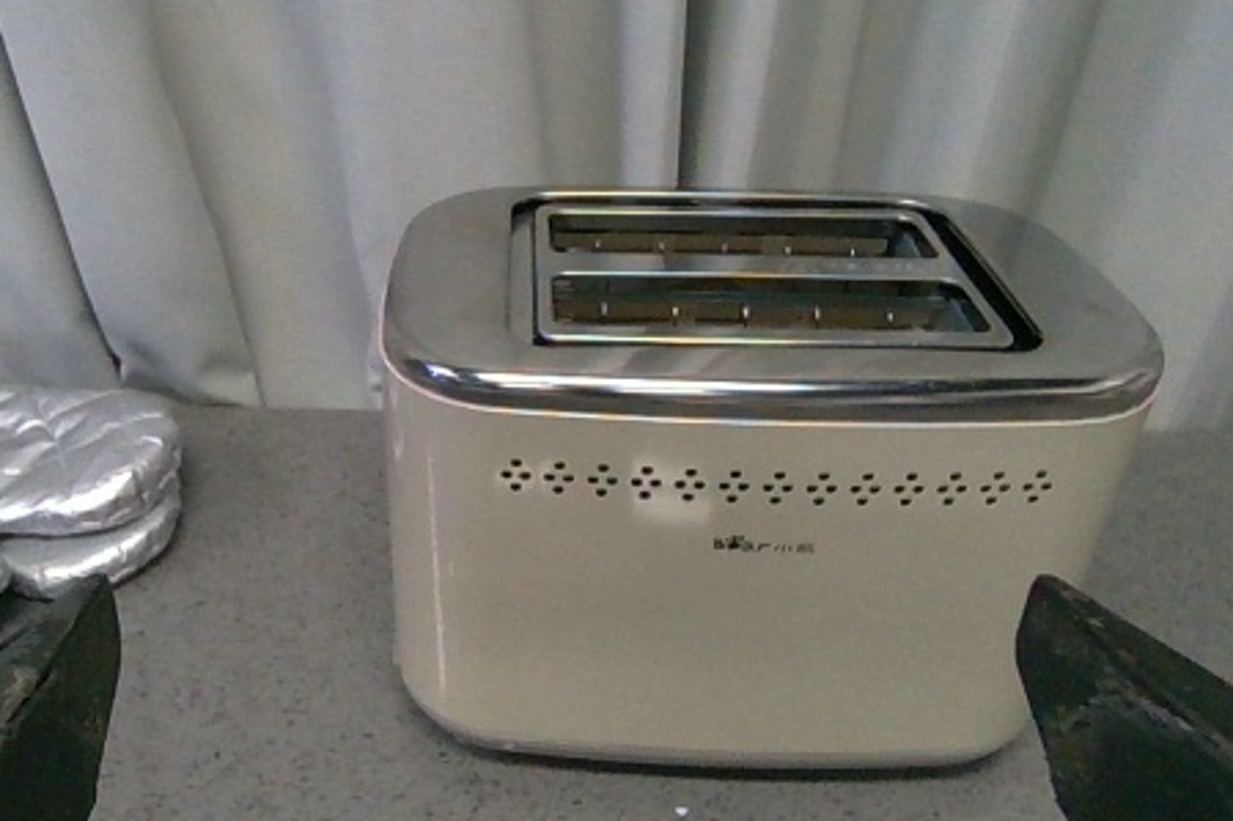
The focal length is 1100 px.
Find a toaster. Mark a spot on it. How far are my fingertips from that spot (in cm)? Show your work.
Where the fingertips would meet: pixel (542, 604), depth ~ 10.0 cm
Toaster: pixel (745, 462), depth ~ 32.6 cm
Forward = object depth - fingertip depth = 32.6 - 10.0 = 22.6 cm
Right of the fingertips ~ 7.8 cm
Down from the fingertips ~ 0.8 cm
Straight-line distance = sqrt(forward**2 + right**2 + down**2) = sqrt(22.6**2 + 7.8**2 + 0.8**2) = 23.9 cm
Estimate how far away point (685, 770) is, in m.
0.413
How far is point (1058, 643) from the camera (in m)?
0.094
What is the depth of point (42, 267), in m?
0.585
